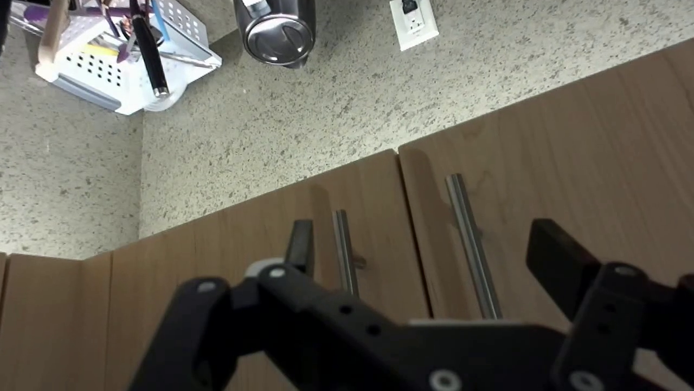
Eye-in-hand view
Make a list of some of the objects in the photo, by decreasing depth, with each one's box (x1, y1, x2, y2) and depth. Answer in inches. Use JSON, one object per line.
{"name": "white plastic basket", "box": [36, 0, 222, 115], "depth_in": 37.3}
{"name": "white electrical outlet", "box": [390, 0, 439, 51], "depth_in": 27.7}
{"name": "stainless steel kettle", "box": [234, 0, 316, 68], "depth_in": 25.8}
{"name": "wooden cabinet", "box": [0, 253, 111, 391], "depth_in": 17.4}
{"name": "wooden cabinet", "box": [106, 151, 429, 391], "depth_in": 17.0}
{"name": "wooden cabinet", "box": [399, 41, 694, 330], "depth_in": 10.2}

